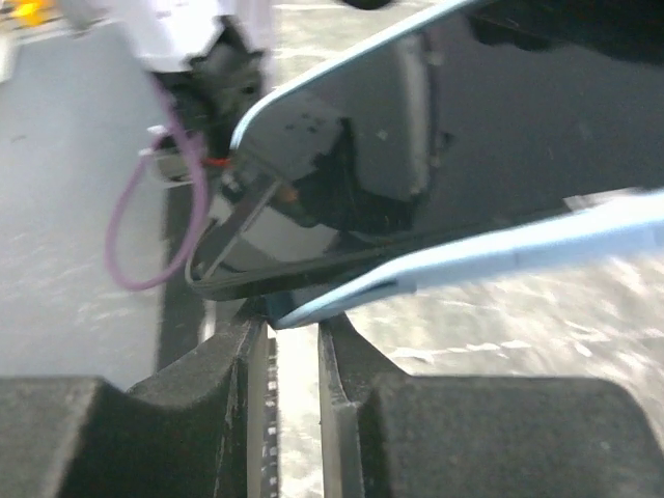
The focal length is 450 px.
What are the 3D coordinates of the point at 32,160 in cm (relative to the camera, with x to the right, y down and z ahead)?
(-39.2, -11.6, 56.8)

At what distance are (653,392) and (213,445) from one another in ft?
1.295

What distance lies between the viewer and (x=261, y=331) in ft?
0.373

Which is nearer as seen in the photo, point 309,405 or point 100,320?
point 309,405

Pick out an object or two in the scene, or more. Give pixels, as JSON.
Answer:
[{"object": "blue case", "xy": [540, 241]}, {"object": "dark screen", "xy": [540, 114]}]

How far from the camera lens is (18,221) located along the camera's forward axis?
0.530 m

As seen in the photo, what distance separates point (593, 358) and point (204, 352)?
36.5 centimetres

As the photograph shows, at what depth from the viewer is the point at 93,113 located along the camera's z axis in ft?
1.901

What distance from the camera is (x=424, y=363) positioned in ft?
1.263

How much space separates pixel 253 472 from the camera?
10.1cm

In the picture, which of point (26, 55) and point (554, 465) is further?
point (26, 55)

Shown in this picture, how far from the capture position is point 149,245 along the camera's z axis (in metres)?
0.478

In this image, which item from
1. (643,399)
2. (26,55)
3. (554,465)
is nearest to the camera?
(554,465)

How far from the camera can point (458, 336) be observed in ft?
1.277

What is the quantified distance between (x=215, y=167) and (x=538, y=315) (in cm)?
35.3

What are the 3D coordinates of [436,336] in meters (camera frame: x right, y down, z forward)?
(0.089, 0.075, 0.392)

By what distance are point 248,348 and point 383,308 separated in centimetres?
32.2

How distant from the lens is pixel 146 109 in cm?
56.2
